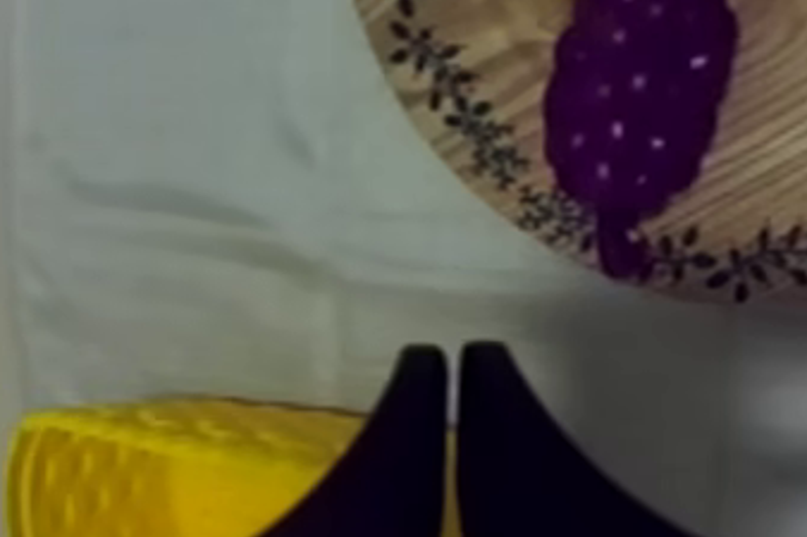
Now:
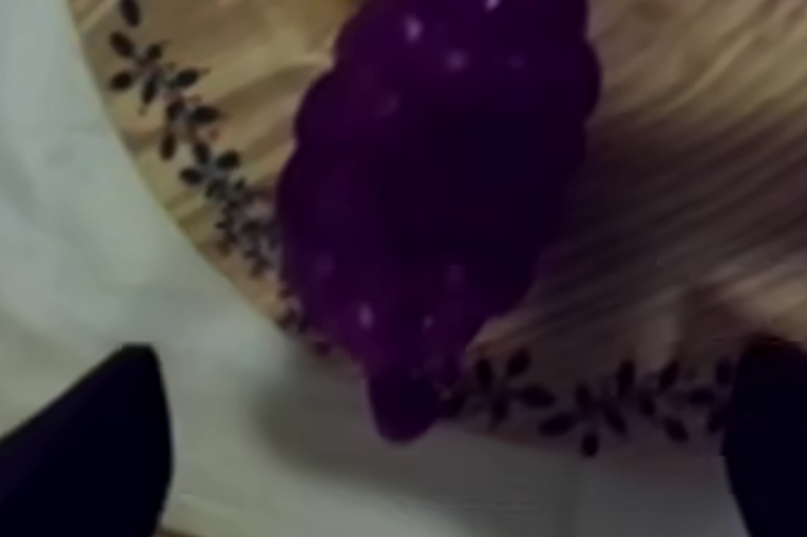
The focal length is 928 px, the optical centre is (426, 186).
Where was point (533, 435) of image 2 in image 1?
[702, 289]
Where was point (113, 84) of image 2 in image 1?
[392, 59]
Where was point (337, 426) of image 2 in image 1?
[556, 306]
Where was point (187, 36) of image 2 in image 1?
[449, 23]
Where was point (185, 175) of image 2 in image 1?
[448, 120]
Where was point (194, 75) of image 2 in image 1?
[455, 49]
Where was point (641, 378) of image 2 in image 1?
[774, 240]
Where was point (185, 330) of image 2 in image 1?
[436, 244]
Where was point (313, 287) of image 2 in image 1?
[570, 158]
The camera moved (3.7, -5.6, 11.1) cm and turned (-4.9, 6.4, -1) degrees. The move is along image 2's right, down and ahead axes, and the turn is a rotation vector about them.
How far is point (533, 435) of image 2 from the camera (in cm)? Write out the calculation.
Same point in image 1: (702, 289)
Lens distortion: too large to triangulate
Depth ≈ 24.5 cm
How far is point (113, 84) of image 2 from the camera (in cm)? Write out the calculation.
Same point in image 1: (392, 59)
Lens distortion: too large to triangulate
Depth ≈ 26.3 cm
